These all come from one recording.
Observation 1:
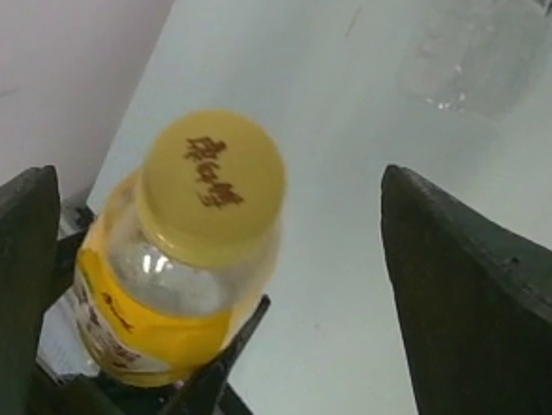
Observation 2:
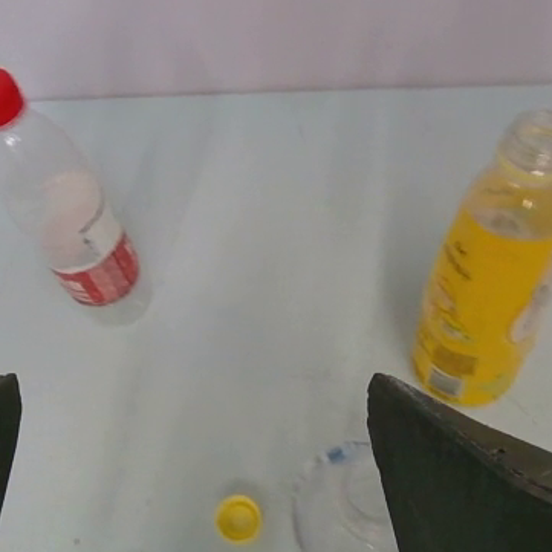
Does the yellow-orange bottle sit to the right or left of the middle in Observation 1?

left

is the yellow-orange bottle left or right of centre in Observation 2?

right

